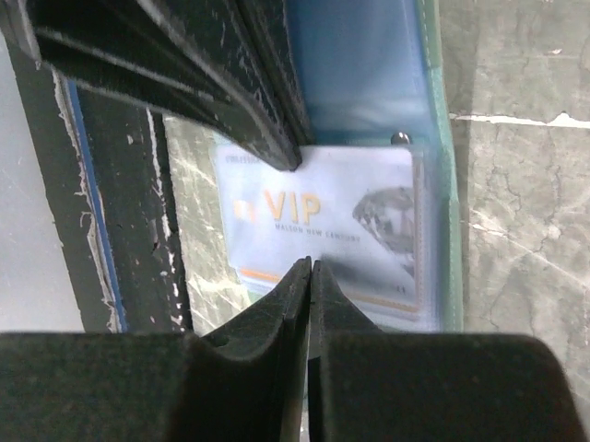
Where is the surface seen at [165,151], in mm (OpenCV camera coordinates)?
(-65, -35, 208)

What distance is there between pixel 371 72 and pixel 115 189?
175 millimetres

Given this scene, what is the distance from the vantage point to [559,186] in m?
0.113

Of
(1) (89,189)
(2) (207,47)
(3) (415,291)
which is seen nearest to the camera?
(2) (207,47)

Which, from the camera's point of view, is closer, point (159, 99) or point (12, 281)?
point (159, 99)

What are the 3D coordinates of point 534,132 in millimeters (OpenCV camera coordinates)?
(71, -26, 112)

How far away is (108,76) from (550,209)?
138mm

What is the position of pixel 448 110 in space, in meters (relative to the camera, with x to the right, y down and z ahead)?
(0.049, -0.035, 0.124)

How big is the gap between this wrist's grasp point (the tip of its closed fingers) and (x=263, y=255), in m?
0.033

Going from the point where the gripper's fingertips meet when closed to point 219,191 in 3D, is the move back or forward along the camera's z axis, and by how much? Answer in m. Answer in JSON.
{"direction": "forward", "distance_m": 0.034}

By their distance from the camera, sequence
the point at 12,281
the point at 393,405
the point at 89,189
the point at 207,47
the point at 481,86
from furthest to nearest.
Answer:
the point at 12,281 → the point at 89,189 → the point at 481,86 → the point at 207,47 → the point at 393,405

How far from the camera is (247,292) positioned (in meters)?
0.206

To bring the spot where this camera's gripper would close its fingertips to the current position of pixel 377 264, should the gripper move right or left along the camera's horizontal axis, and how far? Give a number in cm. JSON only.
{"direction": "right", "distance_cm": 2.4}

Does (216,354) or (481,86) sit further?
(481,86)

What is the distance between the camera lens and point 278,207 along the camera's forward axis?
16.1 centimetres

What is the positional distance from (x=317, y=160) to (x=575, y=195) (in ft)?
0.270

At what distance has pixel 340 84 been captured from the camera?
137mm

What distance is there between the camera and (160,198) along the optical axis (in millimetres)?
222

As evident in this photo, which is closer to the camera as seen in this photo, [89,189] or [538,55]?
[538,55]

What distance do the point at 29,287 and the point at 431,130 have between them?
0.370m

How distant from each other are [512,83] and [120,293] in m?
0.264

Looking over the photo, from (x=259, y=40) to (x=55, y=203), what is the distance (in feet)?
0.782

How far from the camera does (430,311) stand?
14.3cm

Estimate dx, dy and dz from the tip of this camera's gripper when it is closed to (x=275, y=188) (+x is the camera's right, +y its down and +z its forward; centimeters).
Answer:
(-1.4, -3.1, 1.0)

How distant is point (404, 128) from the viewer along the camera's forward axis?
5.19 inches

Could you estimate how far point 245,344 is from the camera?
7.4 centimetres

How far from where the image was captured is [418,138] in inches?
5.16
